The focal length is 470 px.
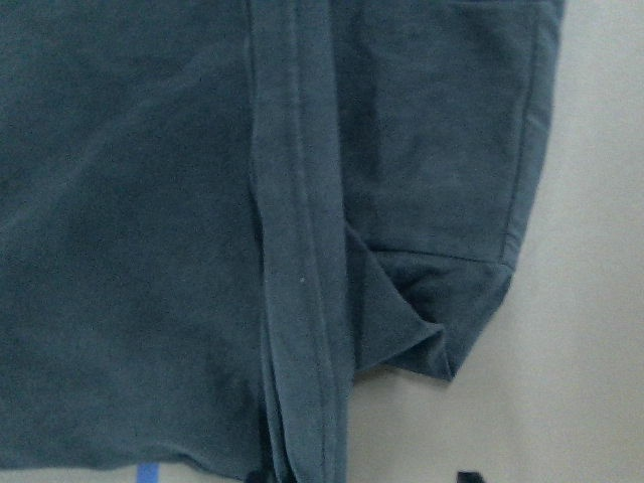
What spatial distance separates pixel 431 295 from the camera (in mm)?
207

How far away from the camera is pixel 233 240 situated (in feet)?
0.697

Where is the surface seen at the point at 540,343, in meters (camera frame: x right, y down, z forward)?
(0.096, 0.046, 0.205)

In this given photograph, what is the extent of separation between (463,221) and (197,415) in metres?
0.143

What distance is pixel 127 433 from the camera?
0.197m

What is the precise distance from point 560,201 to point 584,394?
3.37 inches

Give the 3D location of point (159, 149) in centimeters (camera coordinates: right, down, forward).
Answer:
(-7.8, -4.3, 22.3)

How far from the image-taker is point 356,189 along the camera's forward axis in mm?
217

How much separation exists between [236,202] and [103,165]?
69mm

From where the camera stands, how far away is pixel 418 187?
215mm

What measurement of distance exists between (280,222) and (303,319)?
1.68 inches

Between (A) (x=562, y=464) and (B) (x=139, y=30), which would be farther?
(B) (x=139, y=30)

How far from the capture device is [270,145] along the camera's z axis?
0.207 metres

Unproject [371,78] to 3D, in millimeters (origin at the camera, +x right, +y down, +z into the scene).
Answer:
(23, -78, 225)

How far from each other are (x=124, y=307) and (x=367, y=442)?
12.4 cm

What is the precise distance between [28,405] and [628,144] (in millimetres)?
292

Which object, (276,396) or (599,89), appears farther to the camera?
(599,89)

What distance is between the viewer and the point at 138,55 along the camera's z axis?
0.232m

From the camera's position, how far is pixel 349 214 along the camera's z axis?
0.706ft

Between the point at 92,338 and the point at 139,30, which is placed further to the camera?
the point at 139,30

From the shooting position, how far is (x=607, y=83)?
0.220 metres
